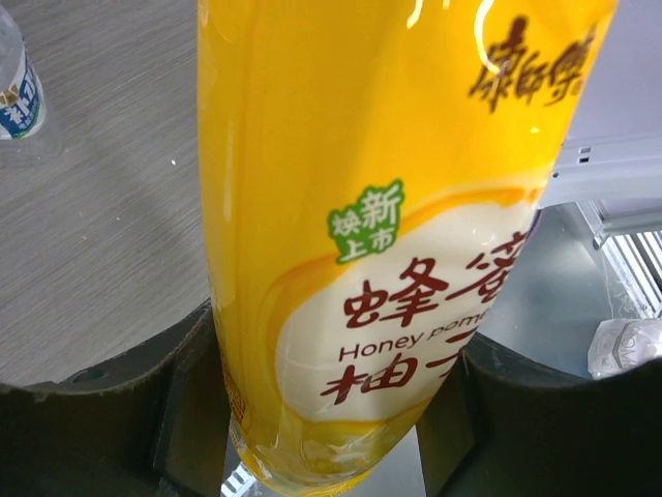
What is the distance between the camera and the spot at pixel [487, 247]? 6.8cm
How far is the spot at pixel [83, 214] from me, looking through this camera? 38.6cm
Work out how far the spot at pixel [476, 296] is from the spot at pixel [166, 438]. 6.5cm
